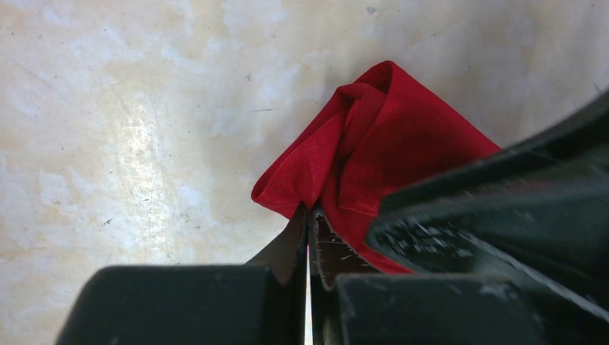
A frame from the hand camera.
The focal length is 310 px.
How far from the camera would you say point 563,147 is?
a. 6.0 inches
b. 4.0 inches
b
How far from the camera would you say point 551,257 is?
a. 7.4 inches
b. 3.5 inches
b
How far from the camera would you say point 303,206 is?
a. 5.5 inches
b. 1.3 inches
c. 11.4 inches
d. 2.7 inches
a
